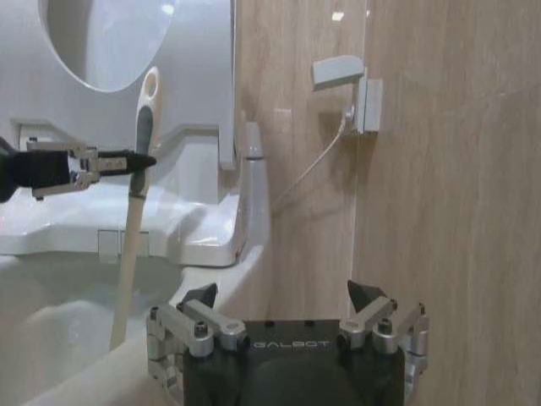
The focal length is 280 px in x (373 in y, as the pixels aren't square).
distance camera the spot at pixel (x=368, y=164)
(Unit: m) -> 0.673 m
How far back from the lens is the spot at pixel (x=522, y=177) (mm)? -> 249 mm
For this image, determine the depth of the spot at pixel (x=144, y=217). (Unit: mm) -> 420 mm
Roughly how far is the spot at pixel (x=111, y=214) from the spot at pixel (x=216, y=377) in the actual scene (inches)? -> 15.4 in
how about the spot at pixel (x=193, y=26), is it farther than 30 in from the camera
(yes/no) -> no
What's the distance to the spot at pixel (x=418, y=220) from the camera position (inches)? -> 17.1 in
